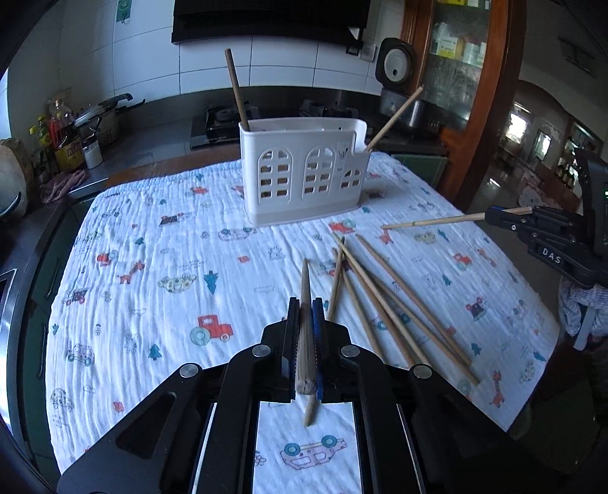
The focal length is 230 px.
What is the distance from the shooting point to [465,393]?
0.175m

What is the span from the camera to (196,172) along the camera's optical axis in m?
0.445

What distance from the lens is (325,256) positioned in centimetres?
30.5

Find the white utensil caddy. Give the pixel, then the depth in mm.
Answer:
[304, 171], 301 mm

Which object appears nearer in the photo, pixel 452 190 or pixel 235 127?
pixel 235 127

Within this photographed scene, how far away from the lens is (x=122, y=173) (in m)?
0.447

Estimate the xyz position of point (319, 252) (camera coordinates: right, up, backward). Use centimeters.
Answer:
(1.7, -0.9, -30.9)

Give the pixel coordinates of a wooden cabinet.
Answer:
(467,57)

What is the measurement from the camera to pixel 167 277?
0.833 ft

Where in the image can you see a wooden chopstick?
(305, 323)

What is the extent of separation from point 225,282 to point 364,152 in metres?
0.264

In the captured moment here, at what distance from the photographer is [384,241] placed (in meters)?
0.338

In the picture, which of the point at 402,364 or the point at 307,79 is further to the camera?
the point at 307,79

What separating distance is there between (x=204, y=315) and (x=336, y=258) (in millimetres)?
177

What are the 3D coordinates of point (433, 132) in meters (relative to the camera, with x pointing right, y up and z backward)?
(0.624, 0.557, -0.932)

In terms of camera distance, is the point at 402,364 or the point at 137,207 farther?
the point at 137,207

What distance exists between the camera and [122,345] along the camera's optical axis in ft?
0.584

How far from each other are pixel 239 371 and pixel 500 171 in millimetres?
5320

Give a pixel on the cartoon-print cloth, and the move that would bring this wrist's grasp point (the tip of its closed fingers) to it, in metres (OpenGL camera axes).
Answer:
[152, 274], offset (-0.198, -0.002, -0.124)

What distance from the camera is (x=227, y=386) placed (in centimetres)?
5.5

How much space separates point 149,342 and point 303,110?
1046 mm
